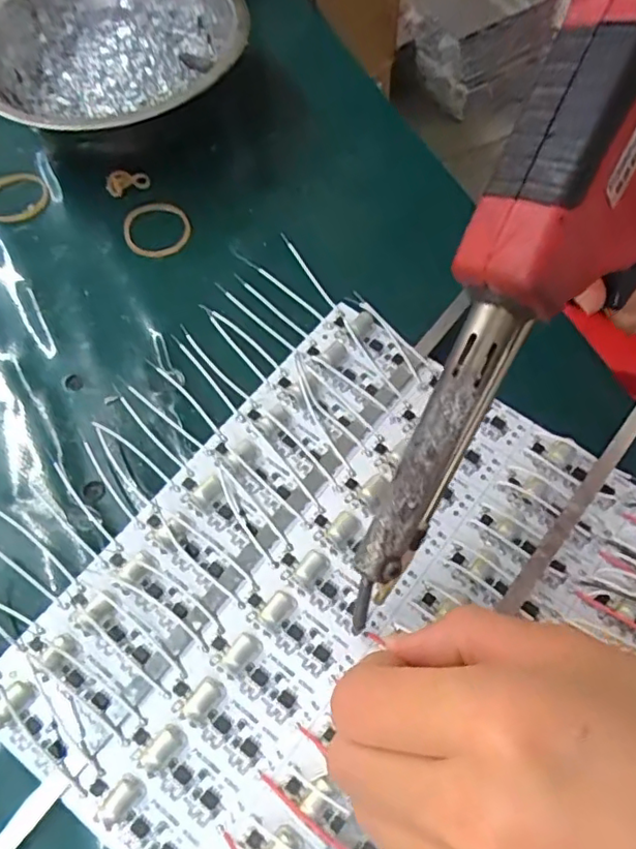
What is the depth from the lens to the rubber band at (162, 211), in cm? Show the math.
Opposite edges: (123, 230), (192, 230)
Real size parallel to the image plane ≈ 3.2 cm
Apparent size = 192 − 123 = 69 px
Focal length ≈ 610 px
Depth = focal length × real size / apparent size = 610 × 3.2 / 69 = 28.3 cm
